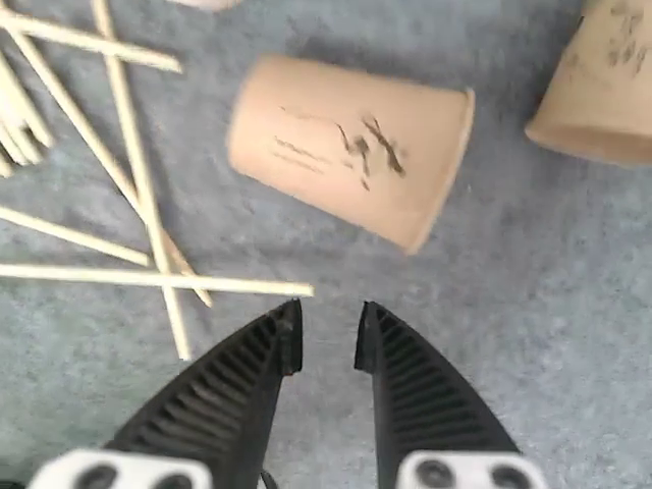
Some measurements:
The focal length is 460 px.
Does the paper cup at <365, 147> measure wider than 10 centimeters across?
no
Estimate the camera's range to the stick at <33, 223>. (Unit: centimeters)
~23.1 centimeters
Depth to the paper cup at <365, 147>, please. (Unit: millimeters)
~164 millimeters
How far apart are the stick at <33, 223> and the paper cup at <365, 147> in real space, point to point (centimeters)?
~17.7 centimeters
